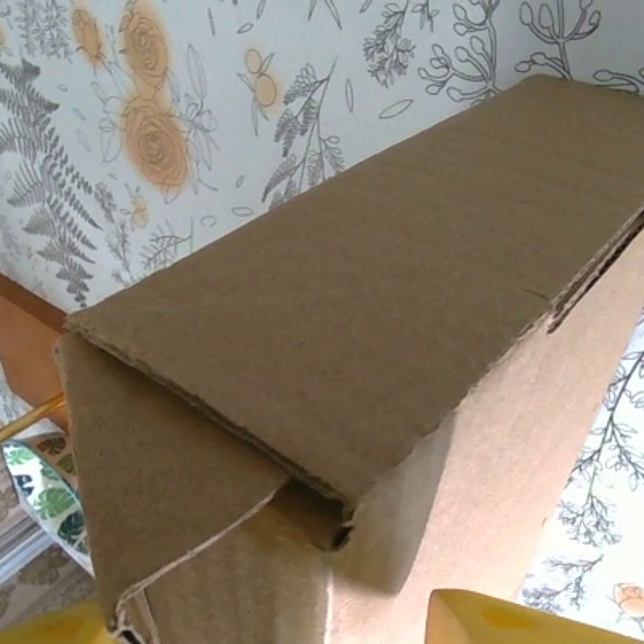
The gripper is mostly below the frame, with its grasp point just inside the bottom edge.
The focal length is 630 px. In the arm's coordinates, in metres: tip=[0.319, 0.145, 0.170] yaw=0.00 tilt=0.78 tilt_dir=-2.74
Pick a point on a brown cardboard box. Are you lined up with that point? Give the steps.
Brown cardboard box: pixel (333, 413)
Going straight down, the gripper lands at: (284, 623)
Error right in the picture: about 0.000 m
Error up in the picture: about 0.036 m
Picture right, in the arm's axes = (cos(yaw), sin(yaw)) = (cos(0.00), sin(0.00)) = (1.000, 0.000)
Picture up, in the arm's axes = (-sin(yaw), cos(yaw)) = (0.000, 1.000)
Move = error right * picture right + error up * picture up = 0.000 * (1.000, 0.000) + 0.036 * (0.000, 1.000) = (0.000, 0.036) m
New position = tip + move = (0.319, 0.145) + (0.000, 0.036) = (0.319, 0.181) m
Distance to move = sqrt(0.000^2 + 0.036^2) = 0.036 m
Lined up (within 0.02 m)? 0.036 >= 0.02, so no
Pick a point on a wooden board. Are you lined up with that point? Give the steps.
Wooden board: pixel (26, 325)
Going straight down, the gripper lands at: (284, 623)
Error right in the picture: about -0.359 m
Error up in the picture: about -0.178 m, after correcting for the viewing angle (in raw pixels, the point is above the landing spot)
Picture right, in the arm's axes = (cos(yaw), sin(yaw)) = (cos(0.00), sin(0.00)) = (1.000, 0.000)
Picture up, in the arm's axes = (-sin(yaw), cos(yaw)) = (0.000, 1.000)
Move = error right * picture right + error up * picture up = -0.359 * (1.000, 0.000) + (-0.178) * (0.000, 1.000) = (-0.359, -0.178) m
New position = tip + move = (0.319, 0.145) + (-0.359, -0.178) = (-0.040, -0.033) m
Distance to move = sqrt((-0.359)^2 + (-0.178)^2) = 0.401 m
Lined up (within 0.02 m)? 0.401 >= 0.02, so no
